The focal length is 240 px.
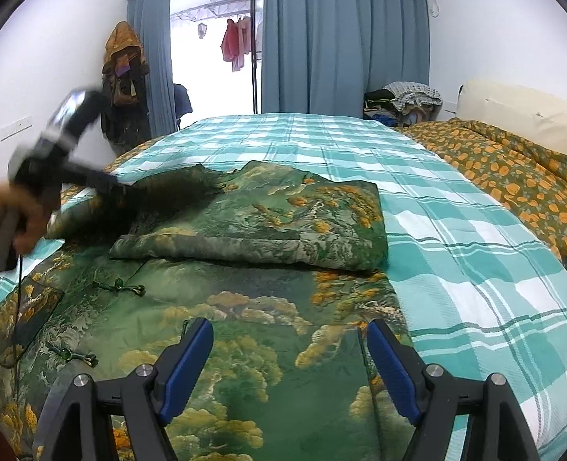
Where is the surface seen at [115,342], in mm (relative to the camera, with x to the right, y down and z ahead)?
(-130, 82, 137)

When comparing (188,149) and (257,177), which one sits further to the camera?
(188,149)

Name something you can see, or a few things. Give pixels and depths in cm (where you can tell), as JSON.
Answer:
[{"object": "pillow", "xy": [530, 114]}, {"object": "orange-patterned quilt", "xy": [530, 177]}, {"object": "large green garment", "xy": [261, 315], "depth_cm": 17.4}, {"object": "teal plaid cover", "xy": [450, 237], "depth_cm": 32.2}]

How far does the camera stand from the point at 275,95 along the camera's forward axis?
206.9cm

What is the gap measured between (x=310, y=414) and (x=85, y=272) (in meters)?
0.29

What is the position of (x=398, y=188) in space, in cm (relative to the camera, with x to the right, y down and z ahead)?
(25.9, -10.0, 49.7)

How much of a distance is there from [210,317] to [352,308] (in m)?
0.11

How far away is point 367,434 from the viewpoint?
92 mm

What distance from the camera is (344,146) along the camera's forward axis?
0.81m

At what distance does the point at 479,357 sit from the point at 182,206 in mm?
401

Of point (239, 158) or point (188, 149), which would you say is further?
point (188, 149)

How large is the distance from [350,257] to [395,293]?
58 mm

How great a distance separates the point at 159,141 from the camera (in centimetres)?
103.2

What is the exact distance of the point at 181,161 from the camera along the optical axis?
67.7cm

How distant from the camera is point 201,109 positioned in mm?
2712

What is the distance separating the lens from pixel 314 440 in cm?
9.4

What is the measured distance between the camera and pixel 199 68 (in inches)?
101.38

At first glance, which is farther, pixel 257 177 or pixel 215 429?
pixel 257 177
